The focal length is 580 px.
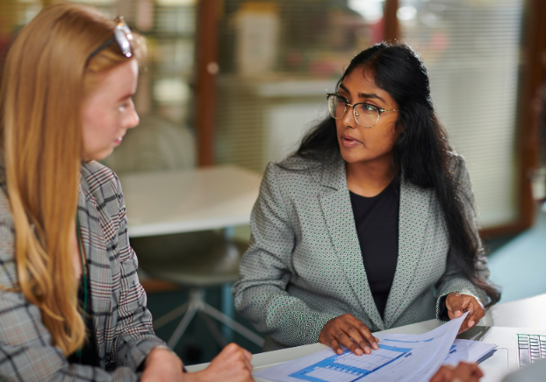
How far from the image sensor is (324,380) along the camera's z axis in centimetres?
105

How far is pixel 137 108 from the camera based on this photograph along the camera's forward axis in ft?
10.9

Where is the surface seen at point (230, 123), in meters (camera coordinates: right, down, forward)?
(-0.26, -0.42, 3.61)

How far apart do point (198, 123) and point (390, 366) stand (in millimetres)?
2626

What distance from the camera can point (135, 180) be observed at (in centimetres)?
290

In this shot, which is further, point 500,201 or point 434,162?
point 500,201

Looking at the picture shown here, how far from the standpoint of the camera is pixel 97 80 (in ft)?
3.14

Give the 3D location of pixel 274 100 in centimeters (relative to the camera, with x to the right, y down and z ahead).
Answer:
(1, -58, 371)

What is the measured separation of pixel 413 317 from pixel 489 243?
3.07 m

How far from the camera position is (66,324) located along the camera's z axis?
99 cm

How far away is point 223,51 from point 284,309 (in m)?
2.32

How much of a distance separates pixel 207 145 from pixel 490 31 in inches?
95.2

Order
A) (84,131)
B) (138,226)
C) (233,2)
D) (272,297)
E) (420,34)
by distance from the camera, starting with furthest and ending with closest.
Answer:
(420,34) → (233,2) → (138,226) → (272,297) → (84,131)

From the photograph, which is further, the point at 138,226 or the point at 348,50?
the point at 348,50

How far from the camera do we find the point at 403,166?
5.34ft

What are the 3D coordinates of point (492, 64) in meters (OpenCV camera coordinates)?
(1.69, -0.98, 4.51)

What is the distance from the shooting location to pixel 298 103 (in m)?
3.79

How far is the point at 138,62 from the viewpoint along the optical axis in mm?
1054

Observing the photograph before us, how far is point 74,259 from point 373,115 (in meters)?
0.84

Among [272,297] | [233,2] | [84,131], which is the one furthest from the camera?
[233,2]

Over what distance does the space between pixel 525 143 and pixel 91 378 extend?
4.54 meters

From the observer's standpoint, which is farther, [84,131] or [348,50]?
[348,50]

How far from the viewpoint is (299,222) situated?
61.2 inches
